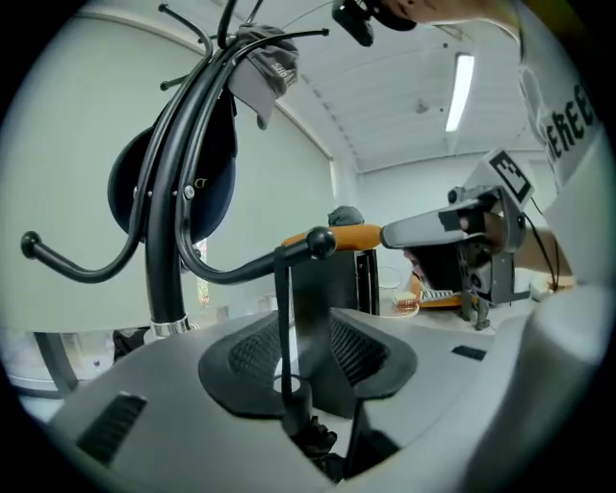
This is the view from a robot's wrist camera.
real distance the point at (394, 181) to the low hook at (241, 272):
3.270 metres
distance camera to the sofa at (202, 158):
Not in this picture
